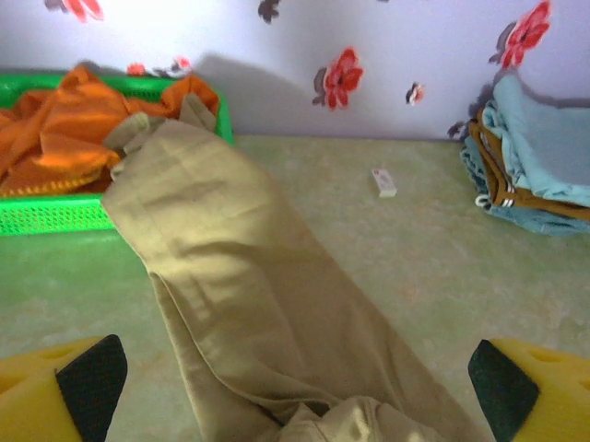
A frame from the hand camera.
sensor-to-pixel (445, 356) distance: 45cm
the orange cloth at (56, 130) observed depth: 46cm
3D dist the orange cloth at (56, 130) to the tan trousers at (258, 277): 32cm
line length pixel (104, 355) to pixel (112, 317): 38cm
